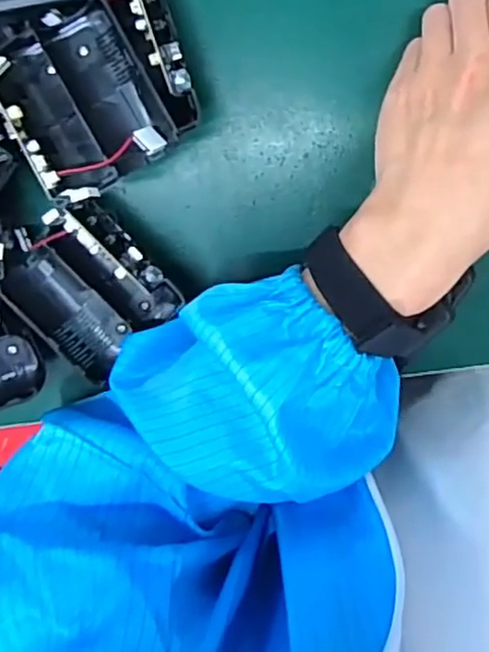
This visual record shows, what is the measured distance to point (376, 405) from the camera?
32.1 cm

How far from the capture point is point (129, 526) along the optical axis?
12.61 inches

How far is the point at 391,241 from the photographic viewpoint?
27.0cm

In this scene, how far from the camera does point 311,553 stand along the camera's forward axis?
0.957 ft

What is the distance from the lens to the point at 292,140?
33.6 centimetres

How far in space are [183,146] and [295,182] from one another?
0.064m

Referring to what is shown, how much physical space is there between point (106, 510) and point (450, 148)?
22.1 centimetres

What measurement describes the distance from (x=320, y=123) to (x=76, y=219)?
13.4 centimetres

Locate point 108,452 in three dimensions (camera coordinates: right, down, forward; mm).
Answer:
(-59, 53, 319)

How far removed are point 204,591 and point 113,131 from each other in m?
0.202

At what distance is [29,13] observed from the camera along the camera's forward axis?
306mm

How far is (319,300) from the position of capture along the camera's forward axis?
11.29 inches

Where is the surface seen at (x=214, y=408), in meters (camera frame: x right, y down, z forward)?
(-0.011, 0.033, 0.297)

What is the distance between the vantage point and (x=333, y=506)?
312 mm

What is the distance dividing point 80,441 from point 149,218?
12.0 centimetres

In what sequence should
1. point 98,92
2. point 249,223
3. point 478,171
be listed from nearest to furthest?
1. point 478,171
2. point 98,92
3. point 249,223

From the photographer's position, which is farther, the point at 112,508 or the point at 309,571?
the point at 112,508

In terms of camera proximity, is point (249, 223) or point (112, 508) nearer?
point (112, 508)

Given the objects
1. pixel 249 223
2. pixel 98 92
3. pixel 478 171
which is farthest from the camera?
pixel 249 223

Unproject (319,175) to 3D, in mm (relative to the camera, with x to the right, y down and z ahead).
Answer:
(41, -82, 341)

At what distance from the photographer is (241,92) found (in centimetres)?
33.1

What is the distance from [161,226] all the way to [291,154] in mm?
84
